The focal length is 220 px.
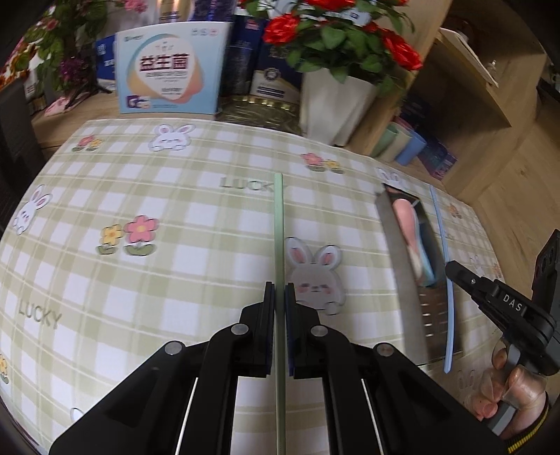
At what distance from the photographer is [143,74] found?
32.1cm

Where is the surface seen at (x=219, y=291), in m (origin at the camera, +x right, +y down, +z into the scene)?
(-0.058, 0.058, 0.202)

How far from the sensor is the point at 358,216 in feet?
1.042

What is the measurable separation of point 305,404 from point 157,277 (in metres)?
0.191

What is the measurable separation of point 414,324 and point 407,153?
0.512 meters

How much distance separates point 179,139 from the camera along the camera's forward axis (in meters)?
0.321

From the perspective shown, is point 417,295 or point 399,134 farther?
point 399,134

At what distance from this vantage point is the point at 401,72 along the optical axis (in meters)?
0.280

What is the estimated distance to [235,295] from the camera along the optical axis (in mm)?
203

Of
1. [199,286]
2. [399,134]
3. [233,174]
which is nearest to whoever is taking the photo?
[199,286]

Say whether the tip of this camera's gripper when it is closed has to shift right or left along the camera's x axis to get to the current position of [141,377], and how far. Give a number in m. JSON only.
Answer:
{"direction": "left", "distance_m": 0.045}

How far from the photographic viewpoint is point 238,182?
29.3 centimetres

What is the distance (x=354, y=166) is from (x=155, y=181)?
14.33 inches

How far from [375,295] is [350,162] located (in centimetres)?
28.0

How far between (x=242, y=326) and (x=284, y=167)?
297 mm

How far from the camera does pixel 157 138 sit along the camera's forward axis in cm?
31.2

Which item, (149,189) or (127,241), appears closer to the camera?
(127,241)

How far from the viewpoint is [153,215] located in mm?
228

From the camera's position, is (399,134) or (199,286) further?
(399,134)

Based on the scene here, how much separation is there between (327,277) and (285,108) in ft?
1.676

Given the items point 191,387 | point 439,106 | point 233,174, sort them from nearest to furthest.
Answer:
point 191,387
point 233,174
point 439,106

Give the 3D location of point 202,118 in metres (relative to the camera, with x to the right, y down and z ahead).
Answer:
(-0.170, -0.257, 0.415)

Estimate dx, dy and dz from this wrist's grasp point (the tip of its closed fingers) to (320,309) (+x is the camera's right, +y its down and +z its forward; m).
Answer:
(0.045, 0.047, 0.086)

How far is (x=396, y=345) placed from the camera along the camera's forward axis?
208mm

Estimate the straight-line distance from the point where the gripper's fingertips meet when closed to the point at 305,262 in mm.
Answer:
120

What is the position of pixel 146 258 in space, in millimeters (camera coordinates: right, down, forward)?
(-141, 28, 198)

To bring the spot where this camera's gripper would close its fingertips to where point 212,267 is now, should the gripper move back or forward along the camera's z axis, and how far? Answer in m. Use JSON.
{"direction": "forward", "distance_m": 0.083}
